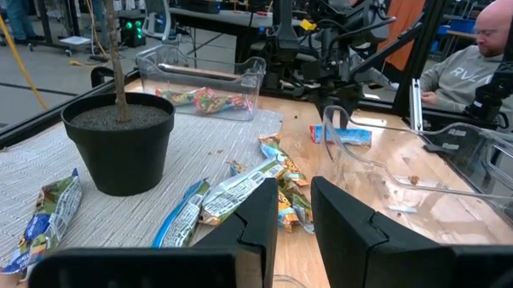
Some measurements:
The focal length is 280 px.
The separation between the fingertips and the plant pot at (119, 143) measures two hundred forty-two millimetres.
